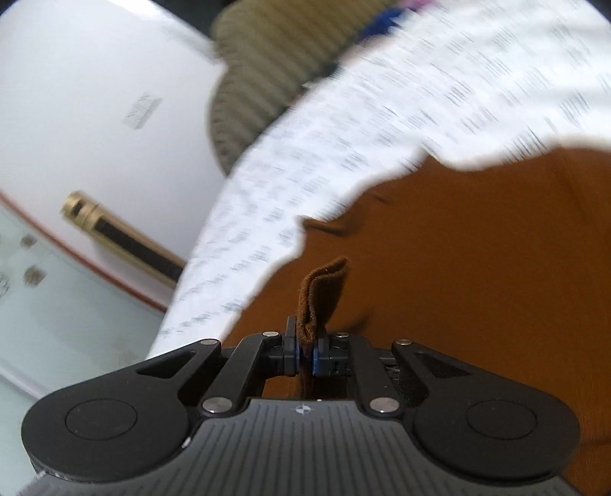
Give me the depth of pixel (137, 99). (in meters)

0.969 meters

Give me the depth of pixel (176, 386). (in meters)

0.060 meters

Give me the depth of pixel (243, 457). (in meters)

0.041 meters

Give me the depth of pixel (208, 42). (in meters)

0.989 meters

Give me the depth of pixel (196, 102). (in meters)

1.068 meters

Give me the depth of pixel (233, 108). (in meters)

1.092 meters

